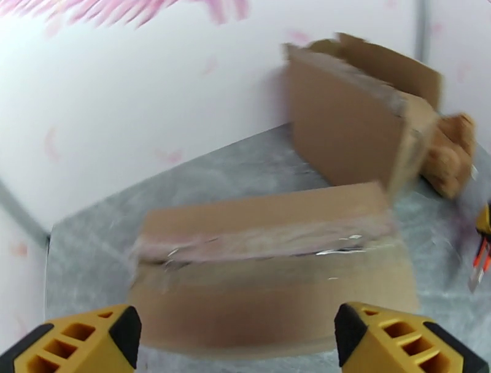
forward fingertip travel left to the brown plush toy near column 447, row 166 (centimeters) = 21.4
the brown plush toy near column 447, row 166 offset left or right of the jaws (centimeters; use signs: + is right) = +31.5
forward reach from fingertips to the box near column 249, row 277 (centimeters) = 7.8
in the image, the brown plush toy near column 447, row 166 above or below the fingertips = above
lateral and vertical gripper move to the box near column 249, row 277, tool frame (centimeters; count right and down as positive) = (+0.5, +5.8)
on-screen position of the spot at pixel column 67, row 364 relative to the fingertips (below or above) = below
